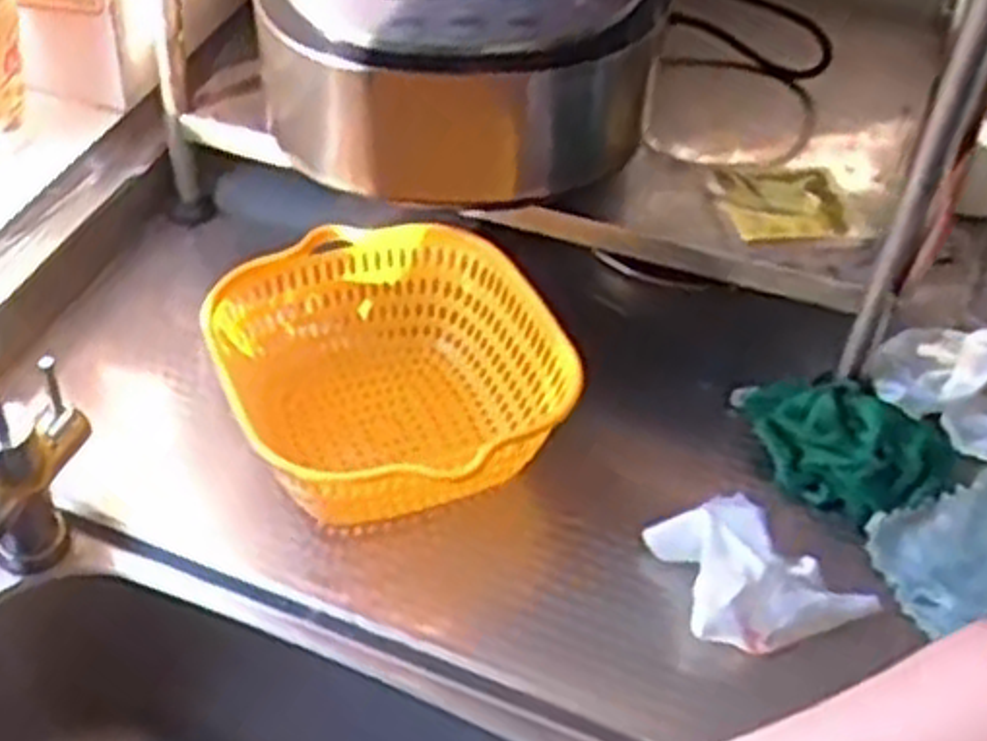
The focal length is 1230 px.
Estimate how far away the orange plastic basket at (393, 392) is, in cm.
74.5
